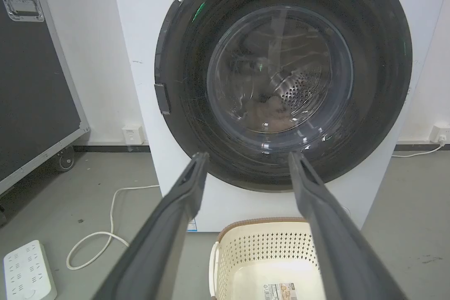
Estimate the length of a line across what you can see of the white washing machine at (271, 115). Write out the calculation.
True span: about 59.8 cm
Opposite edges: (142, 115), (405, 115)
Span in pixels = 405 - 142 = 263 px
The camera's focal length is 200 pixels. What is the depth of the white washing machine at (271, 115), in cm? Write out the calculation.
Distance from the camera = focal length * true span / span in pixels = 200 * 59.8 / 263 = 45.5 cm
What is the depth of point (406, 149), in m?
1.126
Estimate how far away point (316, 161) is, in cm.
47.3
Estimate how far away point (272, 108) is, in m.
0.495
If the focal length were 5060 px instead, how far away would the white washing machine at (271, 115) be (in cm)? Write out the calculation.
Distance from the camera = focal length * true span / span in pixels = 5060 * 59.8 / 263 = 1150.5 cm
